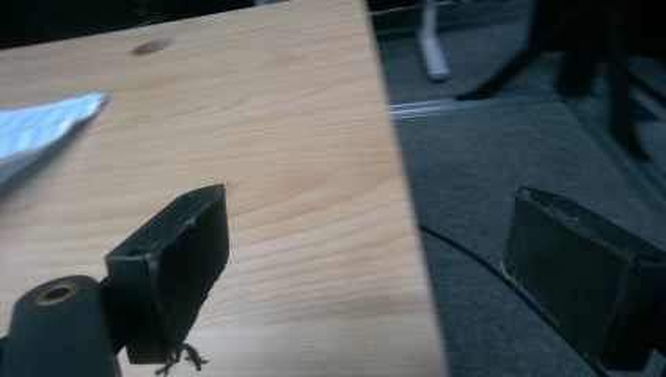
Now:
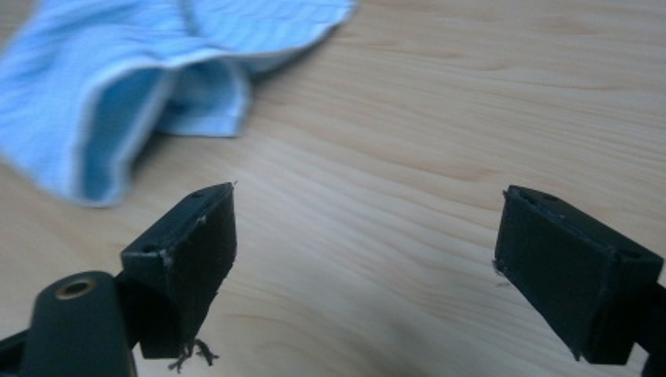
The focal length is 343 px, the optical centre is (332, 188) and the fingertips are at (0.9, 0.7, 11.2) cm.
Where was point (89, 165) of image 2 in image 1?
out of view
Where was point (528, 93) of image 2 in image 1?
[263, 114]
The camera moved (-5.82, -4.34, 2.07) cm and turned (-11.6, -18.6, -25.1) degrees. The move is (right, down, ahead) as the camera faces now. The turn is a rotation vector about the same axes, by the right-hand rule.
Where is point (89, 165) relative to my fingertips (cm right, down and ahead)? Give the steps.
Same point in image 1: out of view, so can't triangulate
Depth by eye ≈ 18.7 cm
Right of the camera ≈ -13.4 cm
Down from the camera ≈ -1.2 cm
From the fingertips = (right, down, depth) - fingertips = (-13.4, -1.2, 18.7) - (0.9, 0.7, 11.2) = (-14.3, -1.9, 7.5) cm
If I closed now, would that point be between the fingertips? no
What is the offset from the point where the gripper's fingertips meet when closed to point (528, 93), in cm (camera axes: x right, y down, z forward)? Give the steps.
Same point in image 1: (263, 114)
Lens distortion: small
Corrected for the turn = (263, 114) rotated by (11.6, 18.6, 25.1) degrees = (428, 39)
Shift in x = 428 - 528 = -100 px
Pixels from centre = 428 - 332 = 96 px
Depth = (focal length · move right - pixels from centre · move ahead) / shift = (343 · (-5.82) - 96 · 2.07) / (-100) = (-1996.26 - 198.72) / (-100) = -2194.98 / (-100) = 21.9 cm
Right of the camera = (x - centre x) · depth / focal length = (528 - 332) · 21.9 / 343 = 12.5 cm
Down from the camera = (y - centre y) · depth / focal length = (93 - 188) · 21.9 / 343 = -6.1 cm
From the fingertips = (right, down, depth) - fingertips = (12.5, -6.1, 21.9) - (0.9, 0.7, 11.2) = (11.6, -6.8, 10.7) cm
If I closed now, would that point be between the fingertips? no
